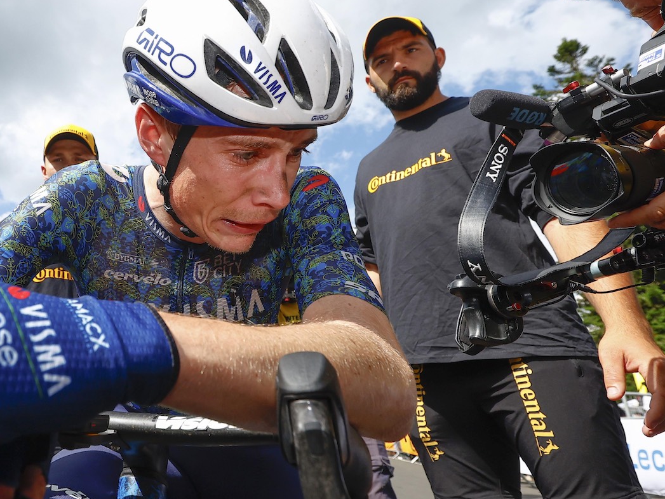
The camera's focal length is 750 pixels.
Question: If I'm looking through this camera, how far away is the camera microphone in centimetres?
Answer: 80.1

Question: When you look at this photo, can you tell me which of the two, the white bicycle helmet or pixel <610, 471>, is positioned farther away from the camera that took it?
Answer: pixel <610, 471>

Question: How far would I have to move to get from the white bicycle helmet at <239, 55> to the camera lens at <601, 177> in a straight line in centimetres?
Answer: 37.5

Question: What's the camera's distance to the camera lens at <601, 177> in centimetres?
Answer: 73.7

Question: Tell me the distance from the viewpoint to pixel <108, 236>. (in centimetres)
Answer: 81.5

